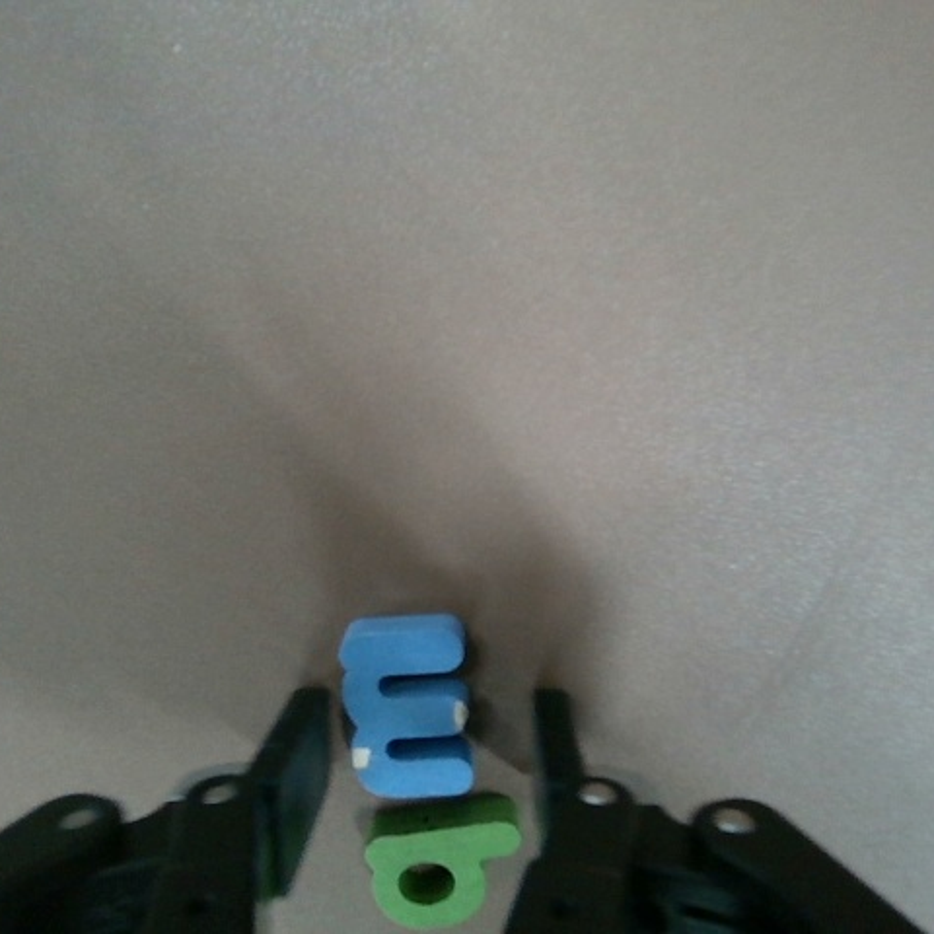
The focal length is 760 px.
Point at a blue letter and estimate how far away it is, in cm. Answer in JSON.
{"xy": [407, 707], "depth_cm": 14.6}
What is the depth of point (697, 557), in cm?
14.7
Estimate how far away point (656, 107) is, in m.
0.129
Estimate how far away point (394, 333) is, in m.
0.138
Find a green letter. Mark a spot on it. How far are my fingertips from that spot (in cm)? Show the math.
Where the fingertips would meet: pixel (427, 760), depth ≈ 16.4 cm
Green letter: pixel (444, 861), depth ≈ 15.5 cm
Ahead = object depth - fingertip depth = 15.5 - 16.4 = -0.9 cm
Right of the fingertips ≈ 0.4 cm
Down from the fingertips ≈ 1.7 cm
Straight-line distance = sqrt(ahead^2 + right^2 + down^2) = sqrt((-0.9)^2 + 0.4^2 + 1.7^2) = 2.0 cm
